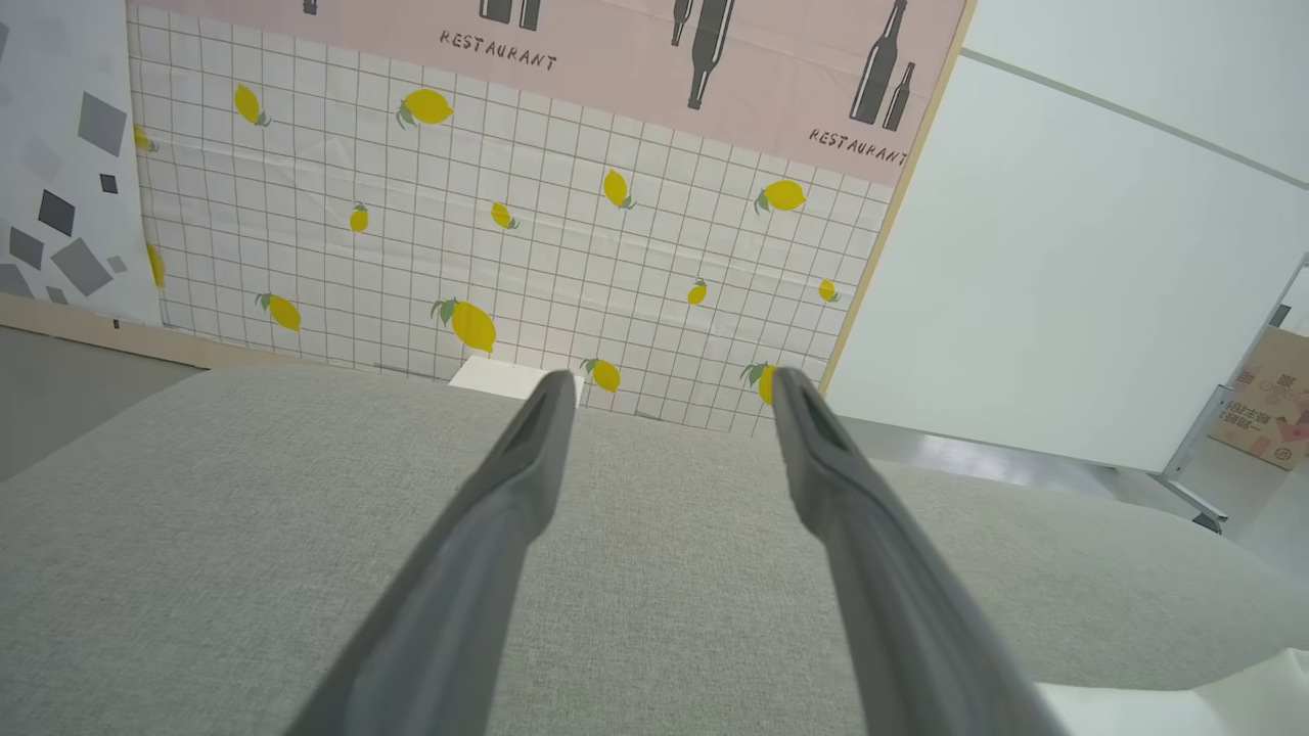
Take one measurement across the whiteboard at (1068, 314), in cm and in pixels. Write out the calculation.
True span ≈ 73.7 cm
Edges: (1016, 446), (1144, 126)
Apparent span = sqrt((1144 - 1016)^2 + (446 - 126)^2) = 345 px
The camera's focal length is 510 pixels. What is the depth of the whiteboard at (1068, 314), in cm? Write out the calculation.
Depth = focal length * true span / apparent span = 510 * 73.7 / 345 = 108.9 cm
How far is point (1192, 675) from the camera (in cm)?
29.7
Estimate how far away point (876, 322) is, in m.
1.086
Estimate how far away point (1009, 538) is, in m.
0.399
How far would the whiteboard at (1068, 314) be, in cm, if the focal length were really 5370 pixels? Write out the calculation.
Depth = focal length * true span / apparent span = 5370 * 73.7 / 345 = 1147.2 cm
